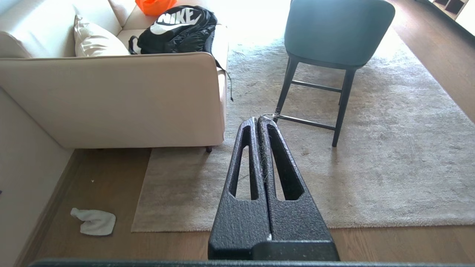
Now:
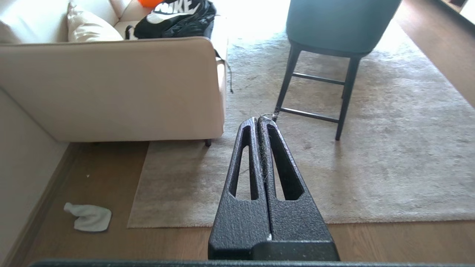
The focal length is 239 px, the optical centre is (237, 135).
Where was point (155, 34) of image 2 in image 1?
[158, 44]
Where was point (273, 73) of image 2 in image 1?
[272, 80]
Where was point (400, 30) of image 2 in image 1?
[397, 37]
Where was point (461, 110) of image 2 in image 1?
[454, 117]
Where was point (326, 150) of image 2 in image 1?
[323, 156]
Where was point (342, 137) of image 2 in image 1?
[339, 144]
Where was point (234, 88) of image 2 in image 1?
[234, 94]
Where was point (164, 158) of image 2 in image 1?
[167, 163]
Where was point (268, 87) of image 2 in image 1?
[267, 94]
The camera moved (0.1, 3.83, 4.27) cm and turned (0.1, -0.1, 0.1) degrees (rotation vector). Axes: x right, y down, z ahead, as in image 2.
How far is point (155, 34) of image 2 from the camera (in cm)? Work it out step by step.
Match in image 1: (158, 44)
Lens distortion: small
Without the rotation = (158, 44) rotated by (-0.1, 0.1, -0.1) degrees = (158, 45)
Disparity in y = 45 - 34 = 11 px
Pixels from centre = 45 - 135 = -90 px
Depth = (focal length × move down - pixels from centre × move ahead) / disparity = (239 × 3.83 - (-90) × 4.27) / 11 = (915.37 - (-384.3)) / 11 = 1299.67 / 11 = 118.2 cm
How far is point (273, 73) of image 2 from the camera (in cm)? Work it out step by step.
Match in image 1: (272, 80)
Lens distortion: small
Without the rotation = (272, 80) rotated by (-0.1, 0.1, -0.1) degrees = (272, 80)
Disparity in y = 80 - 73 = 7 px, too small to triangulate
Depth ≈ 173.4 cm
